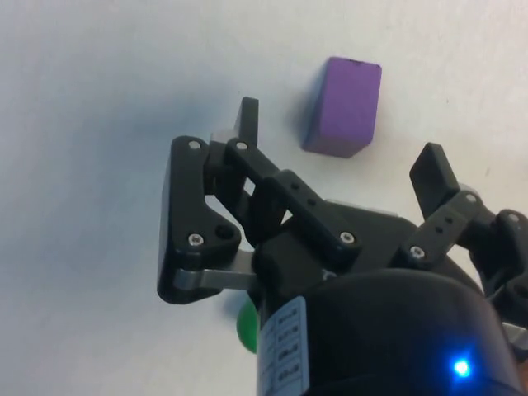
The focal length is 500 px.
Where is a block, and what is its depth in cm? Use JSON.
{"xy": [343, 121], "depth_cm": 25.8}
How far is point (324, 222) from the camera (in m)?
0.143
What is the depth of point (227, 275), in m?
0.145
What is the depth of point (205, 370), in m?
0.440
